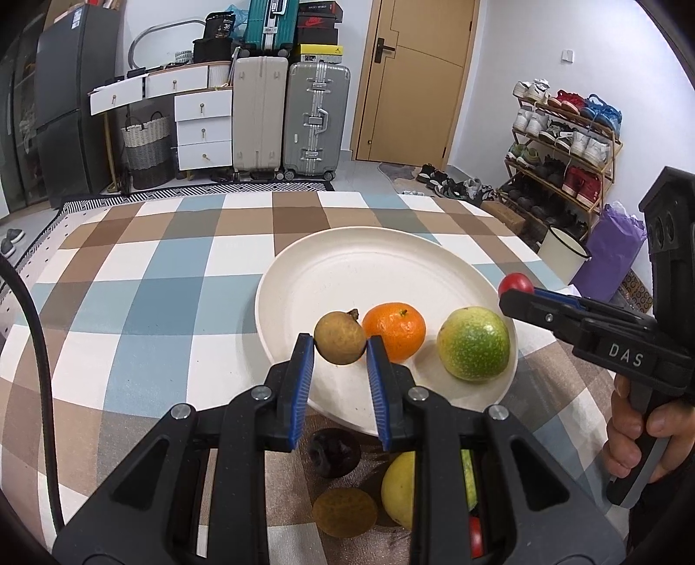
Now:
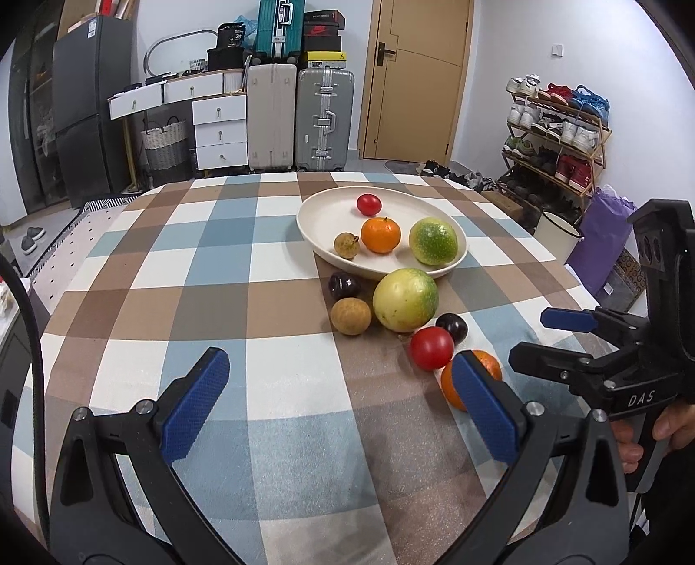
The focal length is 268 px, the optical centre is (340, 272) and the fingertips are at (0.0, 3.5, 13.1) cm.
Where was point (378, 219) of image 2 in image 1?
[391, 310]
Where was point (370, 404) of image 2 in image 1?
out of view
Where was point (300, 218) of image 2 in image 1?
[264, 295]
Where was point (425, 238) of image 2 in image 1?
[465, 346]
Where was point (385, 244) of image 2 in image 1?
[402, 354]
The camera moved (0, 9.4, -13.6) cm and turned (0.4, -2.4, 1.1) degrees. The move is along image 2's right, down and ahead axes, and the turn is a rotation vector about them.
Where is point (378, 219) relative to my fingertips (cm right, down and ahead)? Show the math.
Match in image 1: (391, 310)
Lens distortion: small
Without the rotation = (391, 310) rotated by (-0.4, 2.4, -1.1) degrees = (404, 311)
Disparity in y = 311 − 219 = 92 px
Pixels from centre = 311 − 272 = 39 px
Depth = (focal length × move down − pixels from centre × move ahead) ÷ disparity = (268 × 9.4 − 39 × (-13.6)) ÷ 92 = (2519.2 − (-530.4)) ÷ 92 = 3049.6 ÷ 92 = 33.1 cm
Right of the camera ≈ 4.8 cm
Down from the camera ≈ -6.8 cm
Offset = (right, down, depth) − fingertips = (4.8, -6.8, 33.1) − (0.0, 3.5, 13.1) = (4.8, -10.3, 20.0) cm
Would closing now pinch that exact spot? no
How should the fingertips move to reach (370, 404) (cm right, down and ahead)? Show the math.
Match in image 1: out of view, so can't triangulate
Depth ≈ 18.3 cm
Right of the camera ≈ 2.3 cm
Down from the camera ≈ 9.9 cm
Offset = (right, down, depth) − fingertips = (2.3, 9.9, 18.3) − (0.0, 3.5, 13.1) = (2.3, 6.4, 5.2) cm
Would closing now pinch that exact spot? no
